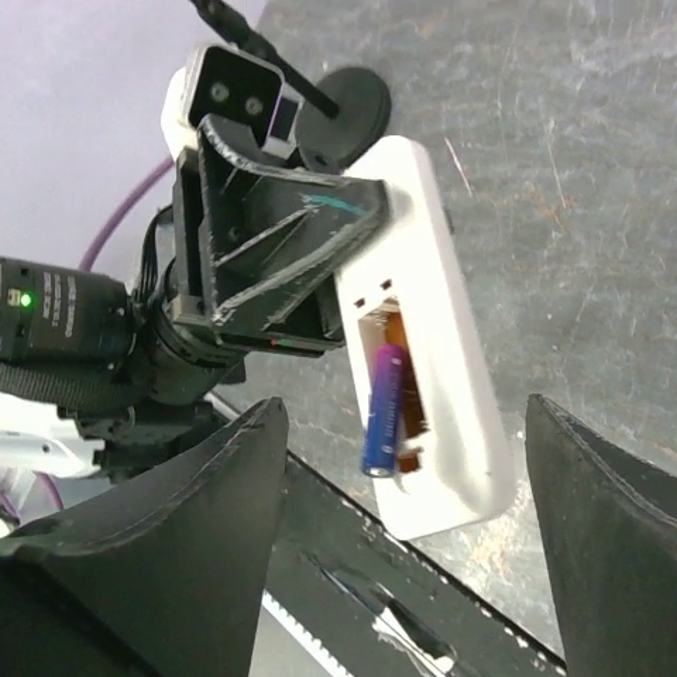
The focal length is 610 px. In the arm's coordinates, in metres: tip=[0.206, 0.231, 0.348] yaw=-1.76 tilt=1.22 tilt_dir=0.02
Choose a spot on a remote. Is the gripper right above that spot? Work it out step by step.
Remote: at (452, 408)
Where the gripper would land: (458, 426)
Offset right in the image ≈ -0.002 m
Offset up in the image ≈ 0.005 m
Image right, in the arm's axes = (cos(yaw), sin(yaw)) = (cos(-1.76), sin(-1.76)) = (-0.188, -0.982)
Image up, in the arm's axes = (-sin(yaw), cos(yaw)) = (0.982, -0.188)
Move = offset right * image right + offset up * image up = -0.002 * (-0.188, -0.982) + 0.005 * (0.982, -0.188) = (0.005, 0.001) m
Target = tip + move = (0.206, 0.231) + (0.005, 0.001) = (0.211, 0.232) m
Distance to move = sqrt(0.005^2 + 0.001^2) = 0.005 m
Lined up (within 0.02 m)? 0.005 < 0.02, so yes
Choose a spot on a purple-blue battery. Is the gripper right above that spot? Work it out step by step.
Purple-blue battery: at (384, 411)
Where the gripper would land: (458, 426)
Offset right in the image ≈ -0.023 m
Offset up in the image ≈ 0.006 m
Image right, in the arm's axes = (cos(yaw), sin(yaw)) = (cos(-1.76), sin(-1.76)) = (-0.188, -0.982)
Image up, in the arm's axes = (-sin(yaw), cos(yaw)) = (0.982, -0.188)
Move = offset right * image right + offset up * image up = -0.023 * (-0.188, -0.982) + 0.006 * (0.982, -0.188) = (0.010, 0.021) m
Target = tip + move = (0.206, 0.231) + (0.010, 0.021) = (0.216, 0.252) m
Distance to move = sqrt(0.010^2 + 0.021^2) = 0.023 m
Lined up (within 0.02 m)? 0.023 >= 0.02, so no
